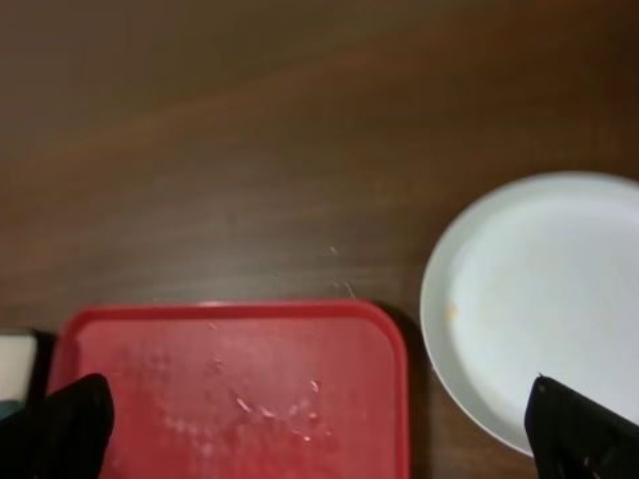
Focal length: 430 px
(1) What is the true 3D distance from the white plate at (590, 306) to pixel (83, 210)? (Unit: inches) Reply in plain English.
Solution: From the white plate at (590, 306) to pixel (83, 210) it is 21.6 in.
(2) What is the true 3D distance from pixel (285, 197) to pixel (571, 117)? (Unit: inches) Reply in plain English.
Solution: From pixel (285, 197) to pixel (571, 117) it is 9.7 in.
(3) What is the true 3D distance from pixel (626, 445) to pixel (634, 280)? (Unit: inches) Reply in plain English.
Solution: From pixel (626, 445) to pixel (634, 280) it is 10.1 in.
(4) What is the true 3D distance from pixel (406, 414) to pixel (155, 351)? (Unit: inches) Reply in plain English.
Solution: From pixel (406, 414) to pixel (155, 351) it is 10.2 in.
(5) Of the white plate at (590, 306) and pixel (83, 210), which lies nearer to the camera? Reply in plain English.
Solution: Looking at the white plate at (590, 306) and pixel (83, 210), what sits nearer the lens is the white plate at (590, 306).
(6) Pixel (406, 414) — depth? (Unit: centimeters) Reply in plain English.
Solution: The distance from the camera to pixel (406, 414) is 30.5 cm.
